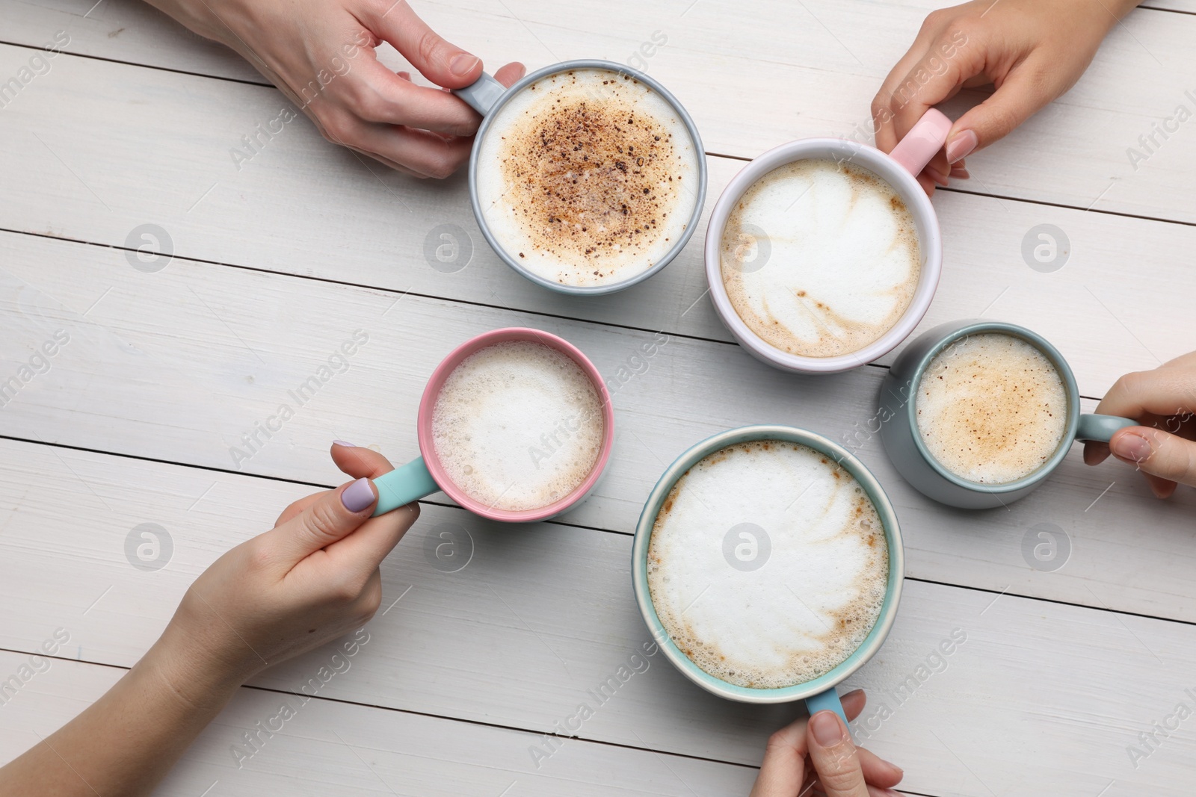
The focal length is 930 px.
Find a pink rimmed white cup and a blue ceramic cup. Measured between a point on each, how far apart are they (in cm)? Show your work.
Pink rimmed white cup: pixel (880, 167), depth ≈ 39.7 cm
Blue ceramic cup: pixel (799, 691), depth ≈ 38.2 cm
Offset in the image plane ≈ 22.1 cm
Depth offset = 39.7 - 38.2 = 1.5 cm
Distance = √(offset in the image plane² + depth offset²) = √(22.1² + 1.5²) = 22.2 cm
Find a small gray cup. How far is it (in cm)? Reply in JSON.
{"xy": [499, 95], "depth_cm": 40.0}
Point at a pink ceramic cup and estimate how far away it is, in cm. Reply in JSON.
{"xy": [430, 466], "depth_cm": 37.4}
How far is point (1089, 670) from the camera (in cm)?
44.0
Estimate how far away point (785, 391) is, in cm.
44.2
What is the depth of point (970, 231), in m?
0.45
